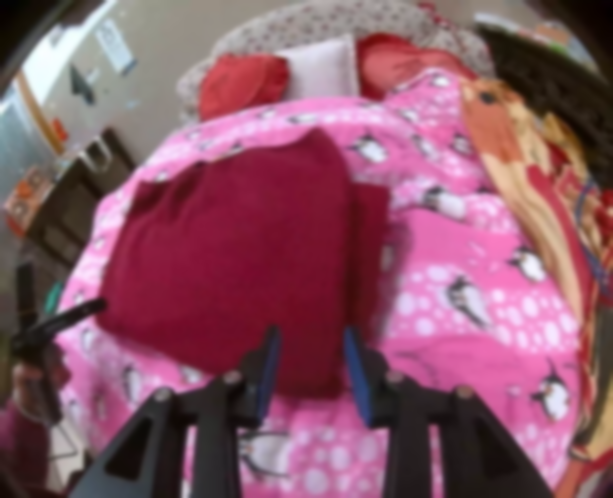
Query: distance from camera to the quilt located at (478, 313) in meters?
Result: 0.151 metres
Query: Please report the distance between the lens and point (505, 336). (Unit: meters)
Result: 0.150 metres
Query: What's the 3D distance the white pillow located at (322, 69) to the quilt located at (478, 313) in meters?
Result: 0.773 metres
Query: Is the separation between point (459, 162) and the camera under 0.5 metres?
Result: Yes
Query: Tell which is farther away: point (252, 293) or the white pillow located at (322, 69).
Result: The white pillow located at (322, 69)
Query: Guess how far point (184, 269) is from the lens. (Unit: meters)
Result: 0.223 metres
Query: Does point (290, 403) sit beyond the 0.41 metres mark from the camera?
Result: No
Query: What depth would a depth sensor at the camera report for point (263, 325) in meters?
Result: 0.184 metres
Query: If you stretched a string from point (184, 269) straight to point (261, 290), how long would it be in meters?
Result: 0.097 metres
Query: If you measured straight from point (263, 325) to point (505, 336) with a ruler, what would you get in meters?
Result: 0.214 metres
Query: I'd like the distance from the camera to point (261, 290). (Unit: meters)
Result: 0.193 metres
